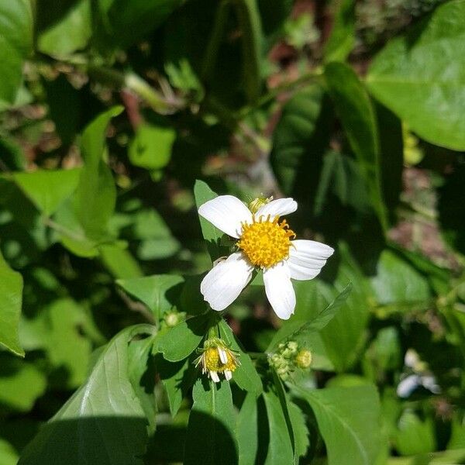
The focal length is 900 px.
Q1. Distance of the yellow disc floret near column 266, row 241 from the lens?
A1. Approximately 16 cm.

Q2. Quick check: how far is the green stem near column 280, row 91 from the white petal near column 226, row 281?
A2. About 9 cm.

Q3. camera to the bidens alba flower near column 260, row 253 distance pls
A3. It's 16 cm away.

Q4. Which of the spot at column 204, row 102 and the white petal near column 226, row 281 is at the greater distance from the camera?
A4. The spot at column 204, row 102 is further.

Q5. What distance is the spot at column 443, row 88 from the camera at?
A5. Roughly 21 cm from the viewpoint.

